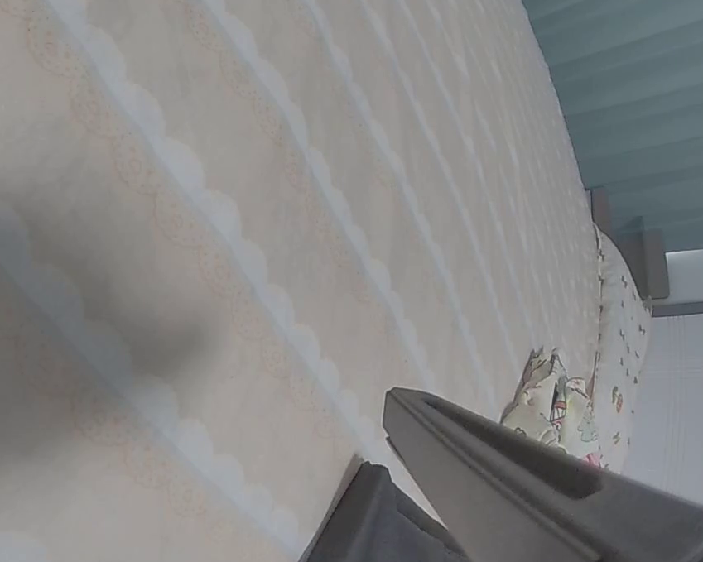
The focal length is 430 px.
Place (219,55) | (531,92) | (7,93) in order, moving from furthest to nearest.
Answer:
1. (531,92)
2. (219,55)
3. (7,93)

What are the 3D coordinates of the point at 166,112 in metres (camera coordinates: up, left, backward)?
(0.069, 0.074, -0.157)

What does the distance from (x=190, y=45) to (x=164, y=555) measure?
0.228 m

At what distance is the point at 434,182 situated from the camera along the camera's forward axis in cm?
36.9

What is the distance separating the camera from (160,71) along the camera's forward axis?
0.153 metres

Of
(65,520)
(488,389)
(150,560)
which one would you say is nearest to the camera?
(65,520)

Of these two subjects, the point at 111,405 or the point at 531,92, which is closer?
the point at 111,405

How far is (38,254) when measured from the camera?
116 mm

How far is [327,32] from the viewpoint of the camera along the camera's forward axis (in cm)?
25.4

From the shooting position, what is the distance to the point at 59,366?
124 millimetres

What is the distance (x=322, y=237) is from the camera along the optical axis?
0.242m

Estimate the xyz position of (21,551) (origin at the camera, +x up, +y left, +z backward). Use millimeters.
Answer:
(-103, 102, -112)

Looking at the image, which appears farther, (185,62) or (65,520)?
(185,62)

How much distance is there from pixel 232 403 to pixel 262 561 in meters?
0.094

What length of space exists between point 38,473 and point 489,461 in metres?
0.136

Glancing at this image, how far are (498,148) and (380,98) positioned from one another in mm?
300

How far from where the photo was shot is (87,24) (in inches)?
4.87

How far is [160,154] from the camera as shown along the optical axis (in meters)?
0.155

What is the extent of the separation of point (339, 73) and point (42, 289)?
0.222 metres

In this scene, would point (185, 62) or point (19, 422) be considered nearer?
point (19, 422)

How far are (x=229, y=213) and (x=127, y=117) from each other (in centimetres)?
6.3

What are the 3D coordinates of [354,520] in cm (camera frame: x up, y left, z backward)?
(-14.1, -1.0, -25.5)

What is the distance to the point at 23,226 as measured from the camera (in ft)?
0.365
